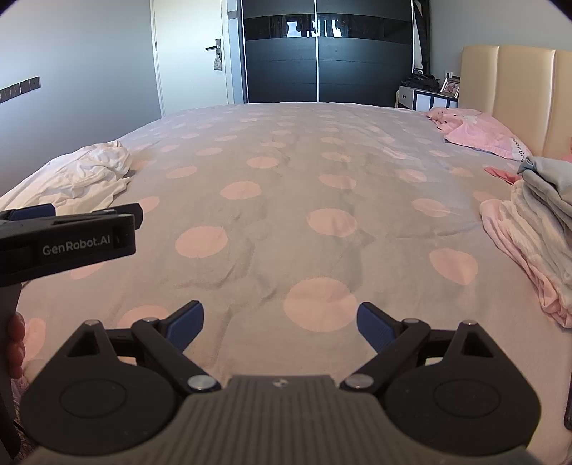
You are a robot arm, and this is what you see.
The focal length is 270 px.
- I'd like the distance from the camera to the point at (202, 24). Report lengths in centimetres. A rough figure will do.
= 192
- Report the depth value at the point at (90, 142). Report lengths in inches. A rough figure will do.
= 65
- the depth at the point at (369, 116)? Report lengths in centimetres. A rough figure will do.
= 112
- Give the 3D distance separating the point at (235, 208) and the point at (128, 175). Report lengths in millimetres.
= 375
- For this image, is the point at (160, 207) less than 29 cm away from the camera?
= Nope
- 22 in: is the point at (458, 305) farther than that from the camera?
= Nope
